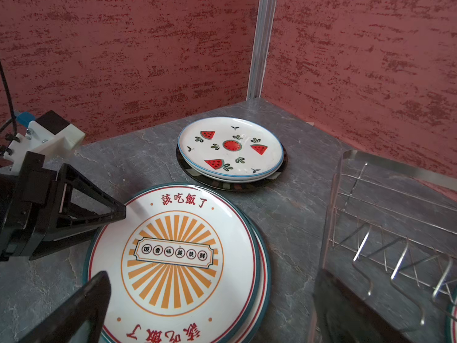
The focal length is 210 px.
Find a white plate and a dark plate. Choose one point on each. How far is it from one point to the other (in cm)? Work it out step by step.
White plate: at (229, 148), depth ~ 42.0 cm
Dark plate: at (246, 187), depth ~ 35.1 cm
Offset across the image ~ 6.9 cm
Depth offset = 42.0 - 35.1 = 6.9 cm
Total distance = sqrt(offset across the image**2 + depth offset**2) = sqrt(6.9**2 + 6.9**2) = 9.8 cm
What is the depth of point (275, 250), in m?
0.29
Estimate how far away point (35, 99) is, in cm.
42.7
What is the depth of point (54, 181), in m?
0.19
